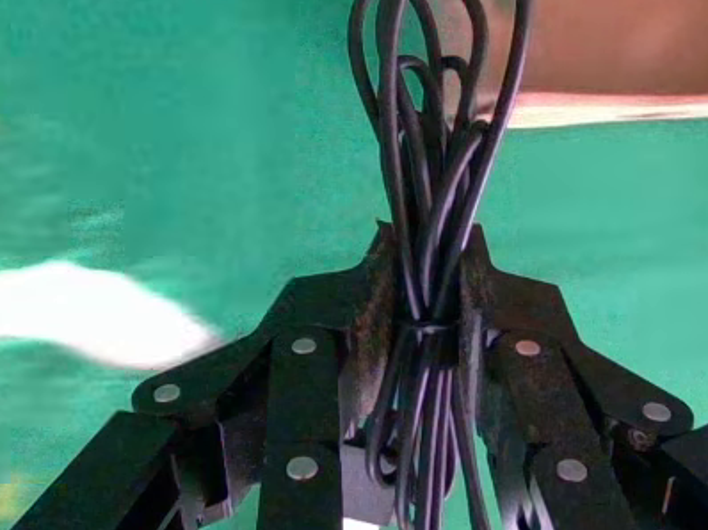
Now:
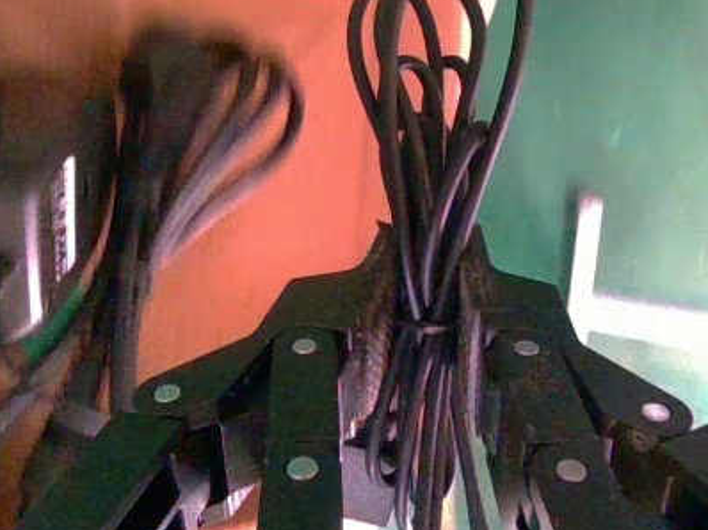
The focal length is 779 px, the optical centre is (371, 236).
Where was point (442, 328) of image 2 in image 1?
moved
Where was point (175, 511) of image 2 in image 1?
on the gripper
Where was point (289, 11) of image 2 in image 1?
out of view
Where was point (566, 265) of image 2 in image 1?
out of view
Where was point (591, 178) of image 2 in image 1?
out of view
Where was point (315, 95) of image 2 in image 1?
out of view
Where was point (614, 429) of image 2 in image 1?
on the gripper
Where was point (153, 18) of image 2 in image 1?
out of view
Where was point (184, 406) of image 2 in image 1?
on the gripper
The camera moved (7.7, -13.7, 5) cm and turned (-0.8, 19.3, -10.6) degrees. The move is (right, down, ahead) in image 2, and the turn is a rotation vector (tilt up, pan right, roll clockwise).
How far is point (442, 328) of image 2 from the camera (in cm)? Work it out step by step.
Same point in image 1: it moved, so can't triangulate
Depth ≈ 14.1 cm
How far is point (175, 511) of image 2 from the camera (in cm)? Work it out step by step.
Same point in image 1: it moves with the camera, so can't triangulate
Depth ≈ 9.5 cm
